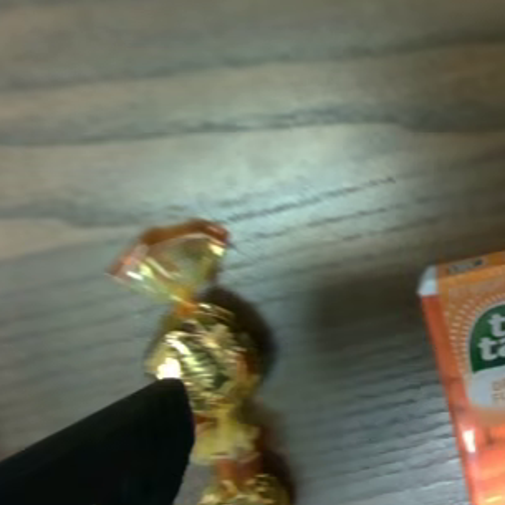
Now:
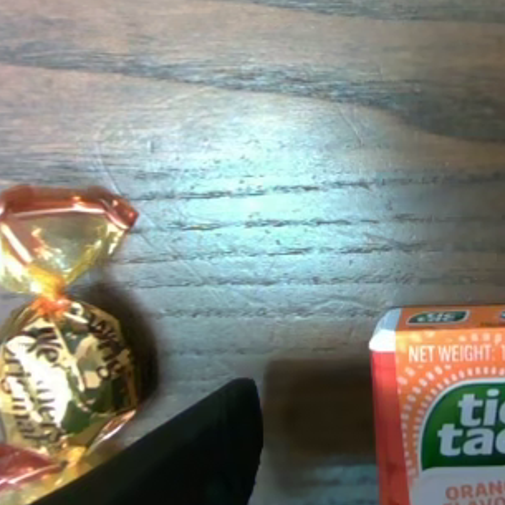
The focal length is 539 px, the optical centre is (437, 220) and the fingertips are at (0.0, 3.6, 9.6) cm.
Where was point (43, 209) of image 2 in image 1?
[167, 241]
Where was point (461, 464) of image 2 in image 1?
[499, 364]
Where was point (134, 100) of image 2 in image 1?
[210, 149]
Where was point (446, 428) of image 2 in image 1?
[484, 341]
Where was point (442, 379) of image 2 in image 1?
[475, 307]
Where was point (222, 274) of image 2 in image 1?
[298, 265]
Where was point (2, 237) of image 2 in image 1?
[148, 265]
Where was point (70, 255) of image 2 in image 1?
[191, 271]
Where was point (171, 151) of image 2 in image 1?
[244, 182]
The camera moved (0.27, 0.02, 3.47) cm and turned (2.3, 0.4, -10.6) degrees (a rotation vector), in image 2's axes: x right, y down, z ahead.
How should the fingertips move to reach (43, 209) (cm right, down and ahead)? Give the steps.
Match in image 1: (167, 241)
Lens distortion: small
Without the rotation = (167, 241) rotated by (-2.3, -0.4, 10.6) degrees = (161, 212)
Shift in x = 161 − 43 = 118 px
Pixels from centre = 161 − 437 = -276 px
Depth = (focal length × move right − pixels from centre × move ahead) ÷ shift = (539 × 0.27 − (-276) × 3.47) ÷ 118 = (145.53 − (-957.72)) ÷ 118 = 1103.25 ÷ 118 = 9.3 cm
Right of the camera = (x − centre x) × depth ÷ focal length = (43 − 437) × 9.3 ÷ 539 = -6.8 cm
Down from the camera = (y − centre y) × depth ÷ focal length = (209 − 220) × 9.3 ÷ 539 = -0.2 cm
Offset = (right, down, depth) − fingertips = (-6.8, -0.2, 9.3) − (0.0, 3.6, 9.6) = (-6.8, -3.8, -0.3) cm
Would the fingertips close on that exact spot? no
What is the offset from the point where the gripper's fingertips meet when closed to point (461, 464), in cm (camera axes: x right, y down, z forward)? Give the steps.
Match in image 1: (499, 364)
Lens distortion: small
Without the rotation = (499, 364) rotated by (-2.3, -0.4, 10.6) degrees = (466, 396)
Shift in y = 396 − 464 = -68 px
Pixels from centre = 396 − 220 = 176 px
Depth = (focal length × move down − pixels from centre × move ahead) ÷ shift = (539 × 0.02 − 176 × 3.47) ÷ (-68) = (10.78 − 610.72) ÷ (-68) = -599.94 ÷ (-68) = 8.8 cm
Right of the camera = (x − centre x) × depth ÷ focal length = (461 − 437) × 8.8 ÷ 539 = 0.4 cm
Down from the camera = (y − centre y) × depth ÷ focal length = (464 − 220) × 8.8 ÷ 539 = 4.0 cm
Offset = (right, down, depth) − fingertips = (0.4, 4.0, 8.8) − (0.0, 3.6, 9.6) = (0.4, 0.4, -0.8) cm
Would the fingertips close on that exact spot? yes
